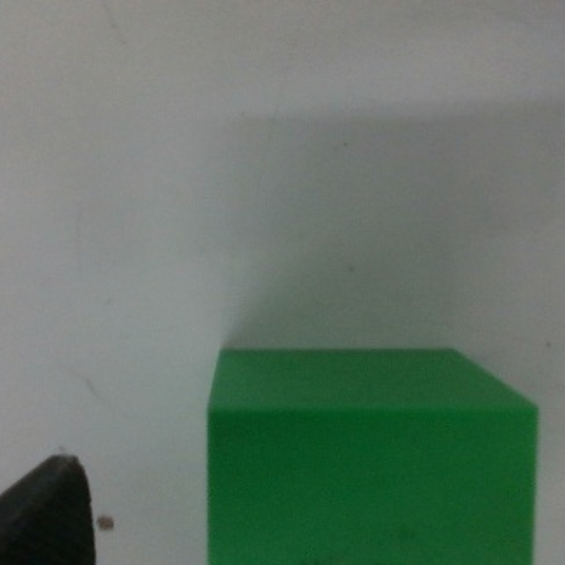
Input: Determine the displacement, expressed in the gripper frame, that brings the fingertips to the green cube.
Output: Right by 1 cm / up by 1 cm / forward by 1 cm.
